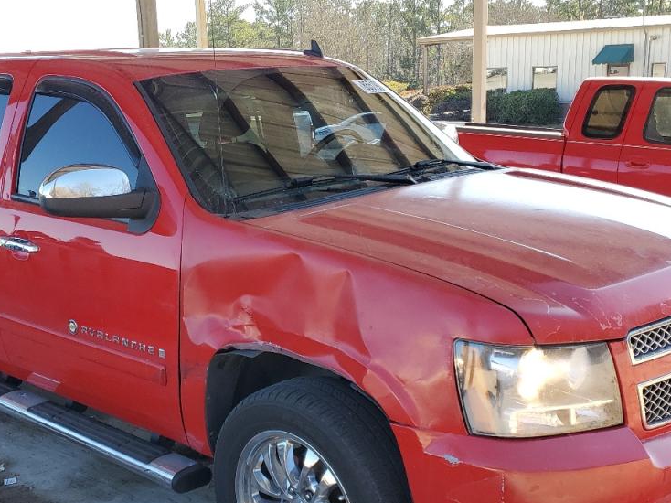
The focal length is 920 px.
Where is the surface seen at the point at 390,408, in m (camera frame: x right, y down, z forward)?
(0.16, 0.46, 2.69)

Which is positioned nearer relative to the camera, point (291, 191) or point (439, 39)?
point (291, 191)

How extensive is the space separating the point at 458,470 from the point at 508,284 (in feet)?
1.82

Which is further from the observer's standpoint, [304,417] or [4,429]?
[4,429]

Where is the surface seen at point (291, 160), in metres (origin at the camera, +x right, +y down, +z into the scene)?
(-0.18, -0.36, 3.68)

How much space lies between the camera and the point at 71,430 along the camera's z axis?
12.5 feet

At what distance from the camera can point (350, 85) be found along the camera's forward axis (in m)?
4.42

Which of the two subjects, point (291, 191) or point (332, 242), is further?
point (291, 191)

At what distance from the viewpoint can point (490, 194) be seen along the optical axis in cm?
367

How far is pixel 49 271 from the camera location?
3.78 metres

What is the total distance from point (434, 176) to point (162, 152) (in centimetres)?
121

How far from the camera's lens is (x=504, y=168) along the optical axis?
14.4ft

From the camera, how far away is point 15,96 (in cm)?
411

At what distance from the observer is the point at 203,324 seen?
3.22 m

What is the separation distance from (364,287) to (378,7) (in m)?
48.2

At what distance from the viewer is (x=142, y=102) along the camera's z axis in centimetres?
359

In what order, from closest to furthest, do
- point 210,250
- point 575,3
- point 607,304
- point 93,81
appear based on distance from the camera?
point 607,304 < point 210,250 < point 93,81 < point 575,3

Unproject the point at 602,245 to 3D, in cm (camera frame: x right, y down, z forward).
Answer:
(87, -2, 307)

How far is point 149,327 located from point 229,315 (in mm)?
456

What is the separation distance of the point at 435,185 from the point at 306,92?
0.75 metres

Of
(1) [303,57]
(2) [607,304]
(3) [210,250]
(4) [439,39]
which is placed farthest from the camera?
(4) [439,39]

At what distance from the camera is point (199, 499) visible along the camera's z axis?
13.6ft

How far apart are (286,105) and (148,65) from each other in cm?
61
